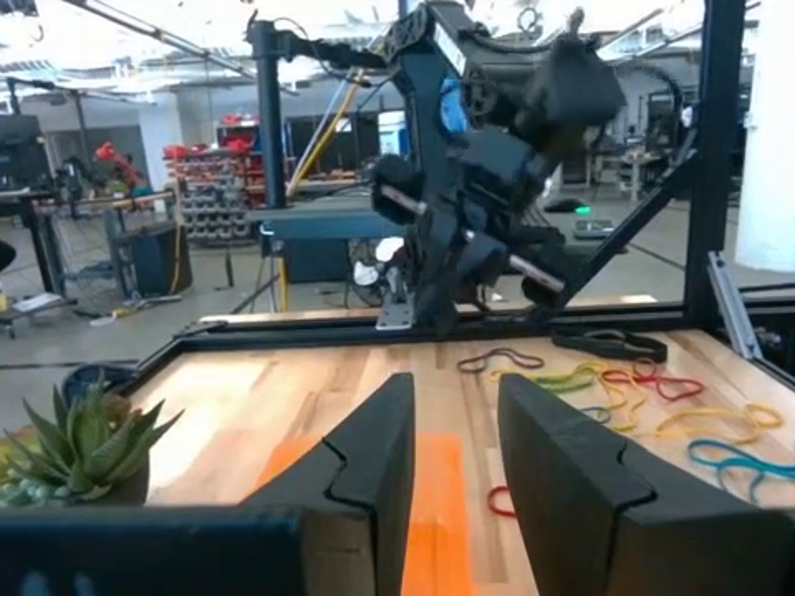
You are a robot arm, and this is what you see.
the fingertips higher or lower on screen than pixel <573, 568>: higher
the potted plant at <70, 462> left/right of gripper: left
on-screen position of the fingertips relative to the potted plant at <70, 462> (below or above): above
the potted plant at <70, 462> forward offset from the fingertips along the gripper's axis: 7.1 in
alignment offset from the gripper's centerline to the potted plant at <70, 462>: left: 8.7 in; down: 6.0 in
